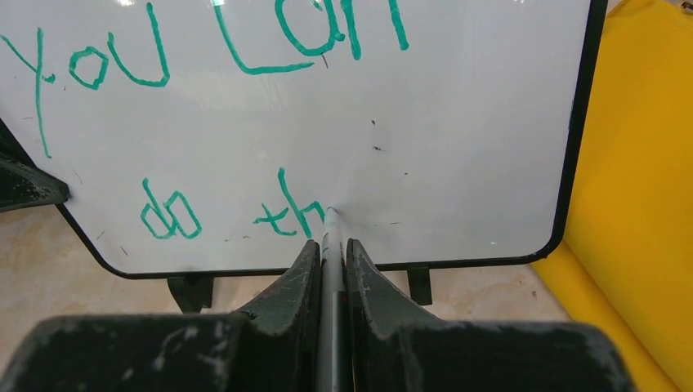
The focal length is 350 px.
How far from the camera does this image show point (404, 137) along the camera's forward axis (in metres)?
0.170

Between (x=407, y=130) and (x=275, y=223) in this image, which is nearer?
(x=407, y=130)

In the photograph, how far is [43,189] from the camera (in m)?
0.211

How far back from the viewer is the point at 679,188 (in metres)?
0.195

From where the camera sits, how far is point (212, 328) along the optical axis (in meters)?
0.034

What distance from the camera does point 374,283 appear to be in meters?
0.096

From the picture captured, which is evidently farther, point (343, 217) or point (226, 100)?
point (343, 217)

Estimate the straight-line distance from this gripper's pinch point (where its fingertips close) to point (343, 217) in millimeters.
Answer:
54

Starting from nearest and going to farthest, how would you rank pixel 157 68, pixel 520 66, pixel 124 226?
pixel 520 66
pixel 157 68
pixel 124 226

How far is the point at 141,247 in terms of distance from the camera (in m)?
0.237

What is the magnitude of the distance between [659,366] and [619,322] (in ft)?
0.079

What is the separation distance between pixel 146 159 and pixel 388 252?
0.149m

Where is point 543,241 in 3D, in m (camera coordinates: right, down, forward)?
(0.108, 0.023, 0.193)

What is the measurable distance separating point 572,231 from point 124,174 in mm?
254

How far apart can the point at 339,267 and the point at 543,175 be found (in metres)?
0.116

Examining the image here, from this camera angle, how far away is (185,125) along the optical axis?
0.182 metres

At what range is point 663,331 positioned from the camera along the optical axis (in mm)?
174

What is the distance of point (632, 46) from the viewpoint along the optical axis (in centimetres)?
21.0

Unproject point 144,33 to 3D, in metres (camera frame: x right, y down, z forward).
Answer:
(-0.092, -0.075, 0.159)

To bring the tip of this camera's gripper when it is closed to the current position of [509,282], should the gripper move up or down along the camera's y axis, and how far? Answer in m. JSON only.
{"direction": "down", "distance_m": 0.035}

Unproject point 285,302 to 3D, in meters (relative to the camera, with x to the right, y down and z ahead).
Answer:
(-0.014, 0.024, 0.081)

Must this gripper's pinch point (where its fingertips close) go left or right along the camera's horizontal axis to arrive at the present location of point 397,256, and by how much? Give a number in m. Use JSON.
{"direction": "right", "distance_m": 0.035}

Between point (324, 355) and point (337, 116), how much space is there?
0.375ft

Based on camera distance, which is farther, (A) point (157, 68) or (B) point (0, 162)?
(B) point (0, 162)

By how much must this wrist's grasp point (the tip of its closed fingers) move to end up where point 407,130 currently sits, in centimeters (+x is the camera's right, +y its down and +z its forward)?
(3.3, -5.3, 1.9)

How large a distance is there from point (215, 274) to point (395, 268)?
12.3 centimetres

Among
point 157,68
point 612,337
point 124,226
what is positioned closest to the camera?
point 157,68
